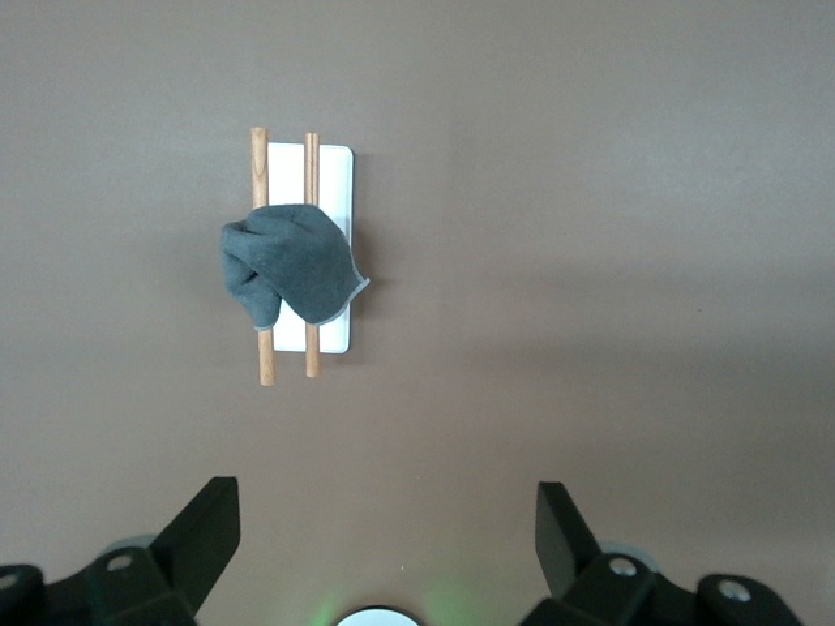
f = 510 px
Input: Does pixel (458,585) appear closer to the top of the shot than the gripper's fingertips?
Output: No
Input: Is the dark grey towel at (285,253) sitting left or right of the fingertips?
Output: Left
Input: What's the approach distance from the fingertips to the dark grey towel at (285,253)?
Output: Roughly 0.278 meters
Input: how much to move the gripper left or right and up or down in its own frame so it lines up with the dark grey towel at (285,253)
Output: 0.107 meters left, then 0.094 meters up
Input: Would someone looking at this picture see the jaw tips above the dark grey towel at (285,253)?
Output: No
